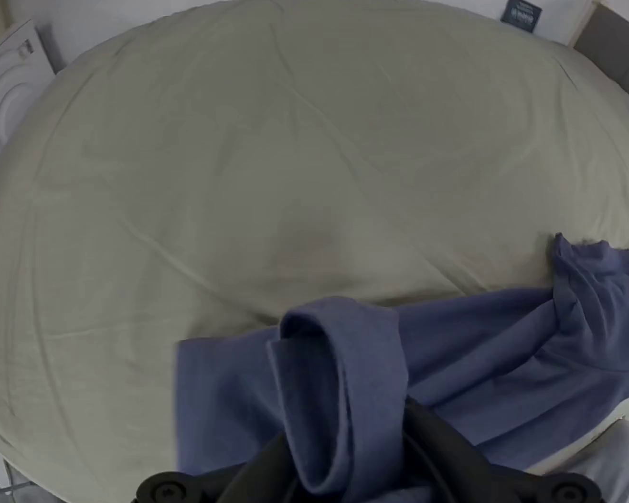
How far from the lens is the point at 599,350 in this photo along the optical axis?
0.108m

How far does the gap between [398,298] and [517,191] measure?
165 mm

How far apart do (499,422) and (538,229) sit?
173mm

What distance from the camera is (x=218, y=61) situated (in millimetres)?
319

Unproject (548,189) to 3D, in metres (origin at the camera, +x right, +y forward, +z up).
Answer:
(0.236, 0.204, 0.071)

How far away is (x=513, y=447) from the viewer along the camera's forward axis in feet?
0.340

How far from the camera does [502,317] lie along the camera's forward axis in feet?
0.466

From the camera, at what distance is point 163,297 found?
17.5 cm

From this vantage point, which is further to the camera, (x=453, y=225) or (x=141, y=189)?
(x=141, y=189)

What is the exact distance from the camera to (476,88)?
0.280 m

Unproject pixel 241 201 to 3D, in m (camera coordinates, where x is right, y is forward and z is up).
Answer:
(-0.056, 0.204, 0.038)

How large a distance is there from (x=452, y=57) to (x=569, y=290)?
15.48 inches

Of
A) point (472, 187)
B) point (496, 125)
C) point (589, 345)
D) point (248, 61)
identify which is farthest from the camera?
point (248, 61)

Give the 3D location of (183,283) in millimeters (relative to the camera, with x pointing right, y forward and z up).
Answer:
(-93, 178, -21)

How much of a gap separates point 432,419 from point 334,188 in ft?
0.566

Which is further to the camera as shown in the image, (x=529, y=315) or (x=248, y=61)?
(x=248, y=61)

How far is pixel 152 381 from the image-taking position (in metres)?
0.152

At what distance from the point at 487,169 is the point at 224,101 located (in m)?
0.281

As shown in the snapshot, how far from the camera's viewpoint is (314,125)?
0.781ft

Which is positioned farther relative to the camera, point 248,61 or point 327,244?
point 248,61

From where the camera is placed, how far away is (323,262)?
7.06 inches

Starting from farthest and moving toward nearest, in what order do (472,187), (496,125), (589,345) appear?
1. (496,125)
2. (472,187)
3. (589,345)

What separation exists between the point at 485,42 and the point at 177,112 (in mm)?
592
